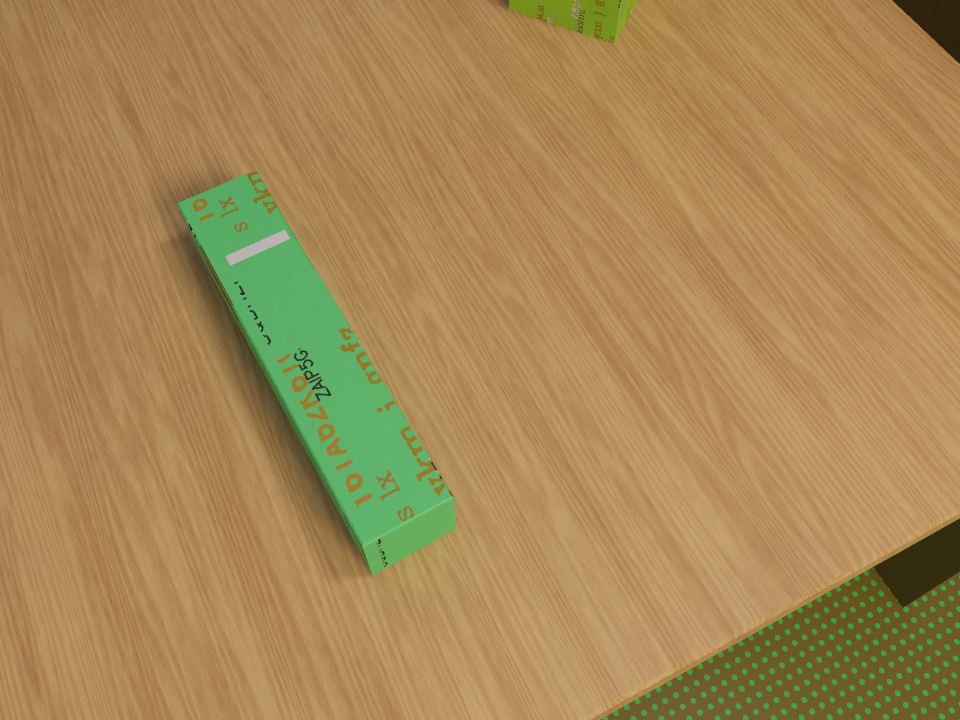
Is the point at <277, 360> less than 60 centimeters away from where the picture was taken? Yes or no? Yes.
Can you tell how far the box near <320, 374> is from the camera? 39.6 centimeters.
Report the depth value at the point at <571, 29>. 55.4 centimeters.
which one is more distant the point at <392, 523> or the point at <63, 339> The point at <63, 339>.
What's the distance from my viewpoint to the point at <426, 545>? 39.9 centimeters.
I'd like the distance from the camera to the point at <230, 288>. 41.8 centimeters.
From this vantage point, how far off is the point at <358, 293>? 46.4 centimeters.
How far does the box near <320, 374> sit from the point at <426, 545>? 8.7 centimeters.
